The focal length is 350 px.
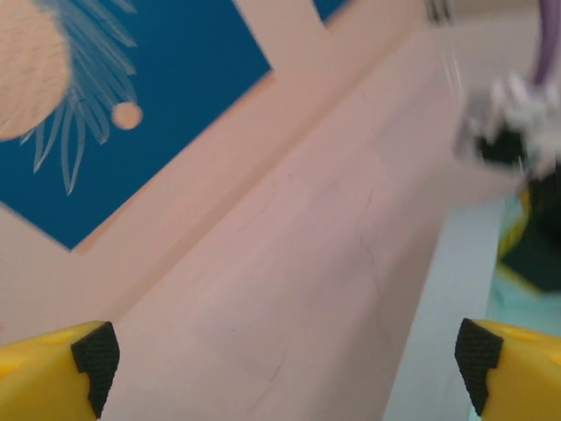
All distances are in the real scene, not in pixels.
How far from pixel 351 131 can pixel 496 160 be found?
1.307 ft

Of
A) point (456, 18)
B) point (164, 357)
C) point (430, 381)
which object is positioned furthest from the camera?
point (456, 18)

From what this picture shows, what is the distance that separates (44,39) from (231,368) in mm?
434

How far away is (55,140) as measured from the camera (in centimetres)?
43.4

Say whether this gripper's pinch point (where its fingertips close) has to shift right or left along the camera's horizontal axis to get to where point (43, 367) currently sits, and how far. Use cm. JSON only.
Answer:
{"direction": "left", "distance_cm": 4.9}

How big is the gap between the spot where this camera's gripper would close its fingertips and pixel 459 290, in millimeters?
131

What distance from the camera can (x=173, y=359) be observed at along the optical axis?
16.74 inches

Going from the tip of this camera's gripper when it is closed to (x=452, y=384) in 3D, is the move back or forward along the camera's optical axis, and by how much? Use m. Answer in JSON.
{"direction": "forward", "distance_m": 0.058}

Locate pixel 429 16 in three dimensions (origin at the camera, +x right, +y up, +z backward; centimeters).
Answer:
(31.2, 40.8, -71.9)

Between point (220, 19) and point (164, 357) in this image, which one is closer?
point (164, 357)

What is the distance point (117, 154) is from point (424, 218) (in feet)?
1.340

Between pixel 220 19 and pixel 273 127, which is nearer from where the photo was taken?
pixel 220 19

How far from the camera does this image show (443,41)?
1.980 ft

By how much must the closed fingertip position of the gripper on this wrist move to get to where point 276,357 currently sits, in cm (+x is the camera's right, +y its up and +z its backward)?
(-0.6, -11.8, -26.2)

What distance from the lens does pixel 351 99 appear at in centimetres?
62.9

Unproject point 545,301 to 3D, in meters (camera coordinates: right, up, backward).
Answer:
(0.205, -0.071, -0.264)

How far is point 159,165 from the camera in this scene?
1.689 feet

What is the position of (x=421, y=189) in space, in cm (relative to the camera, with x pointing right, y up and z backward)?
(16.6, 2.4, -40.7)

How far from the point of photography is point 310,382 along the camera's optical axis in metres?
0.319

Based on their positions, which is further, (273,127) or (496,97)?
(273,127)

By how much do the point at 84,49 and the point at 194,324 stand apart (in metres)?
0.371

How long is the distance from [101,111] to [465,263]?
457mm

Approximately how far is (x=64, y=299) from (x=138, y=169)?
0.715 feet

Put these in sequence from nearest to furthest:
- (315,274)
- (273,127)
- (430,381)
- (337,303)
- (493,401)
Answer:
(493,401) < (430,381) < (337,303) < (315,274) < (273,127)

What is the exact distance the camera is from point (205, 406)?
358 mm

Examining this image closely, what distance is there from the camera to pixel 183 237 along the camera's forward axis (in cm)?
56.8

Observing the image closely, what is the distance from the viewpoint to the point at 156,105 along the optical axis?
0.487 m
